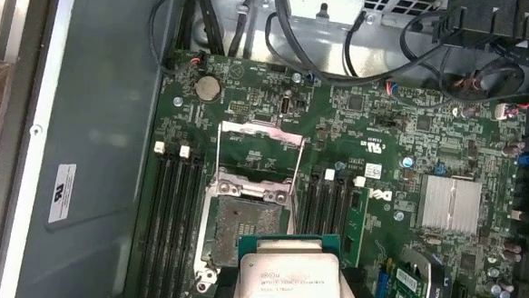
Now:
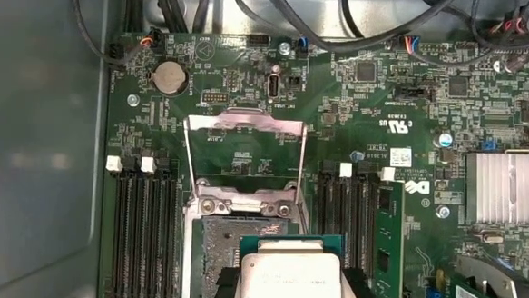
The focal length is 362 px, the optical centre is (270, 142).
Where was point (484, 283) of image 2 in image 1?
[415, 266]
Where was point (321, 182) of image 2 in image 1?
[311, 181]
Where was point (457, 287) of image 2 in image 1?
[398, 269]
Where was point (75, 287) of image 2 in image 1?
[117, 235]
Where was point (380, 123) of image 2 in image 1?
[361, 143]
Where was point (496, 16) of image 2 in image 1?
[461, 72]
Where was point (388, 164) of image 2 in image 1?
[362, 175]
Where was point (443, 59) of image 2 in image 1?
[415, 101]
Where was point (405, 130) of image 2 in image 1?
[379, 151]
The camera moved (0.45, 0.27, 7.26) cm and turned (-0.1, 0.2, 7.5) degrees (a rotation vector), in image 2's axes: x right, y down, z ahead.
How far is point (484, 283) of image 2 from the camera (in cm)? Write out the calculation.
In image 1: (415, 266)
Lens distortion: small
With the camera's turn undone = (415, 266) rotated by (0.1, -0.2, -7.5) degrees = (428, 245)
Parallax in x = 428 - 484 = -56 px
Pixels from centre = 428 - 270 = 158 px
Depth = (focal length * move right - pixels from centre * move ahead) / parallax = (362 * 0.45 - 158 * 7.26) / (-56) = (162.9 - 1147.08) / (-56) = -984.18 / (-56) = 17.6 cm
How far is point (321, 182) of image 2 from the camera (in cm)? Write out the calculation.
In image 1: (311, 181)
Lens distortion: small
With the camera's turn undone = (311, 181) rotated by (0.1, -0.2, -7.5) degrees = (314, 175)
Parallax in x = 314 - 321 = -7 px, too small to triangulate
Depth: about 22.0 cm
